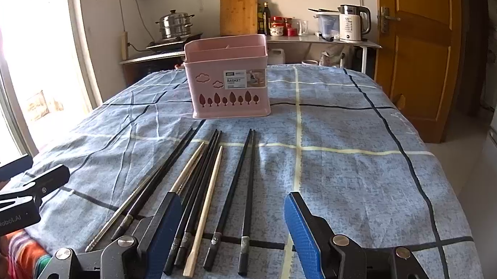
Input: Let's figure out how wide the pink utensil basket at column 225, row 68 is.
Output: Best guess: 139 millimetres.
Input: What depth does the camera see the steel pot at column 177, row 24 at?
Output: About 1467 millimetres.
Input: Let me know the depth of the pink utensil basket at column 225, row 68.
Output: Estimated at 368 millimetres.
